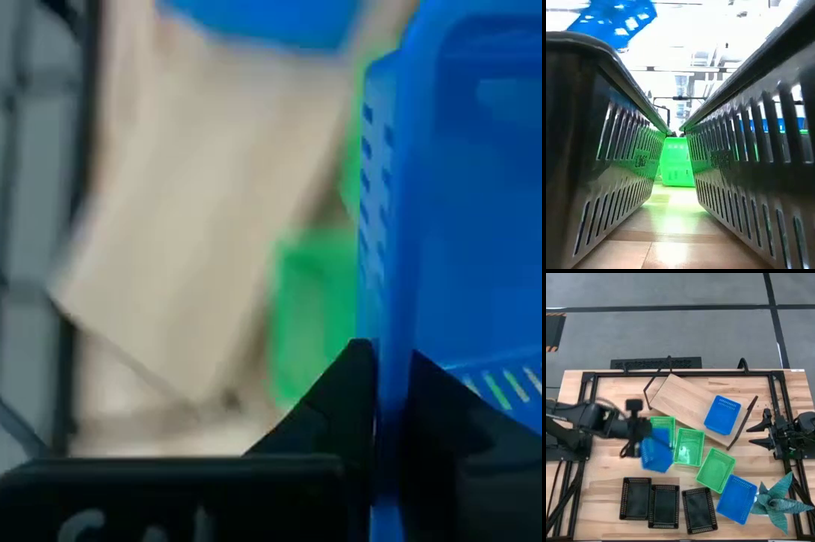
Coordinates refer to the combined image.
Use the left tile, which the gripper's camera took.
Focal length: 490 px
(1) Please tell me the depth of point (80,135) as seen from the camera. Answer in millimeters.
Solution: 521 millimeters
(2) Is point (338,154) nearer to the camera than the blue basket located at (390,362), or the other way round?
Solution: the blue basket located at (390,362)
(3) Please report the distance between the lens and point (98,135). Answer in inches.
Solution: 20.7 inches
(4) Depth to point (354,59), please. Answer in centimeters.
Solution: 35.9 centimeters
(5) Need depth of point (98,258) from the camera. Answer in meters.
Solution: 0.441 meters
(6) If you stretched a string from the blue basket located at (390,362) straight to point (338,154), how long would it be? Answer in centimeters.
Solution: 29.7 centimeters
